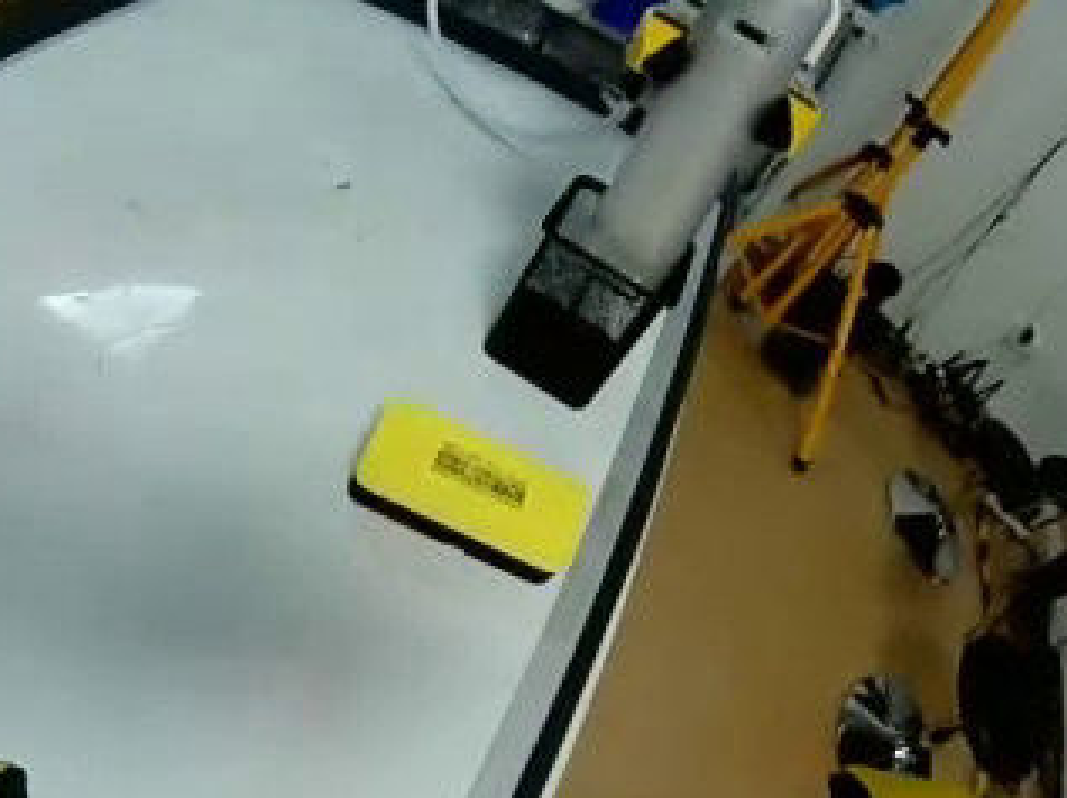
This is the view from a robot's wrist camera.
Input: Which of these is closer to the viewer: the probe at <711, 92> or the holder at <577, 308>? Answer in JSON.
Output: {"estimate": "probe"}
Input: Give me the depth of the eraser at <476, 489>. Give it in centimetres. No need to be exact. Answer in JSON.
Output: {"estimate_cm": 33}
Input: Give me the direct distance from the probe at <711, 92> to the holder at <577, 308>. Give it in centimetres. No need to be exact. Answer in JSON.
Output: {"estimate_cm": 14}
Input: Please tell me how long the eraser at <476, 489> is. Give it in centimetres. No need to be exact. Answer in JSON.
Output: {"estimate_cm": 11}
